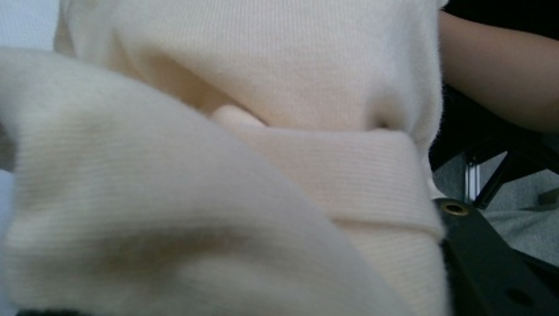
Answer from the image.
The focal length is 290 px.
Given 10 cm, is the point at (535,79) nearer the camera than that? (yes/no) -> no
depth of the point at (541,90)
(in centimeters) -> It's 29 cm away.
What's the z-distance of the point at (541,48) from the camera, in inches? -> Maybe 11 in.
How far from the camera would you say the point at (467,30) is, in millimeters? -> Close to 313 mm.
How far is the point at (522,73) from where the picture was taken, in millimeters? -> Around 296 mm.
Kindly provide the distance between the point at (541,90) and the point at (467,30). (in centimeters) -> That's roughly 10 cm.
